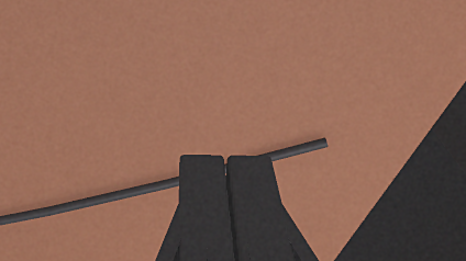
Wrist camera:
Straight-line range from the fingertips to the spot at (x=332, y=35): 118 mm.
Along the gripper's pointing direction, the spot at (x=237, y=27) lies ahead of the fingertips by 106 mm.
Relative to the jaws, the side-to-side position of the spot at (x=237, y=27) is 12 mm to the right.
